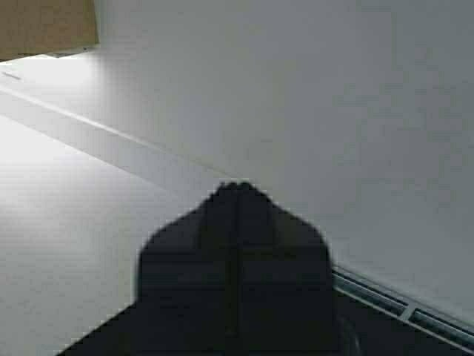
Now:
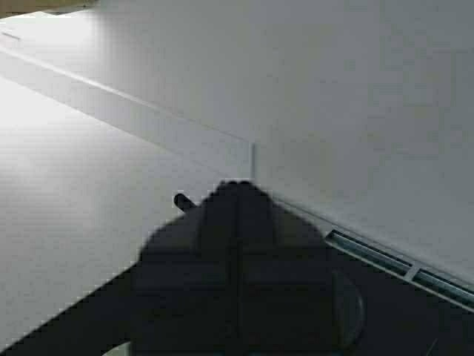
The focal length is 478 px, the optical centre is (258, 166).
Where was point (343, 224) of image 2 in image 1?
[343, 265]
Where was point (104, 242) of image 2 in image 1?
[100, 283]
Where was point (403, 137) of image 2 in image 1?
[399, 177]
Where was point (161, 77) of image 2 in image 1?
[160, 118]
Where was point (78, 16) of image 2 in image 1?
[78, 58]
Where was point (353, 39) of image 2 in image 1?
[348, 82]
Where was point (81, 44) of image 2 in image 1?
[83, 85]
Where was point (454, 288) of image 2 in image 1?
[454, 330]
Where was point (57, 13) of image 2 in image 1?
[57, 55]
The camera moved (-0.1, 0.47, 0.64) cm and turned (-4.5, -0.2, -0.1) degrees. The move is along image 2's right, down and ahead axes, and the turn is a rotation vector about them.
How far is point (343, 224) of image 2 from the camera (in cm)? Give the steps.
Same point in image 1: (343, 265)
Lens distortion: small
Corrected for the turn = (343, 265) rotated by (4.5, 0.2, 0.1) degrees = (343, 227)
Disparity in y = 227 − 224 = 3 px, too small to triangulate
Estimated depth ≈ 91.1 cm
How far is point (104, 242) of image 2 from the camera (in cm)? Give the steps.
Same point in image 1: (100, 283)
Lens distortion: small
Corrected for the turn = (100, 283) rotated by (4.5, 0.2, 0.1) degrees = (104, 244)
Disparity in y = 244 − 242 = 2 px, too small to triangulate
Estimated depth ≈ 83.0 cm
